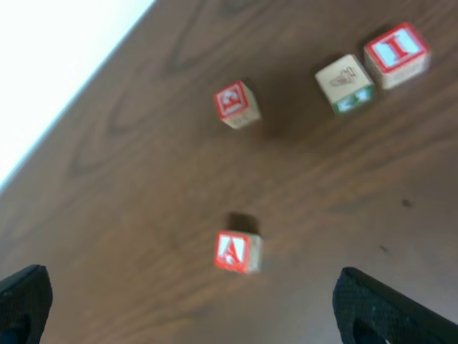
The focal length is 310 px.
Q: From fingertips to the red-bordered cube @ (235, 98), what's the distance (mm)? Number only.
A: 219
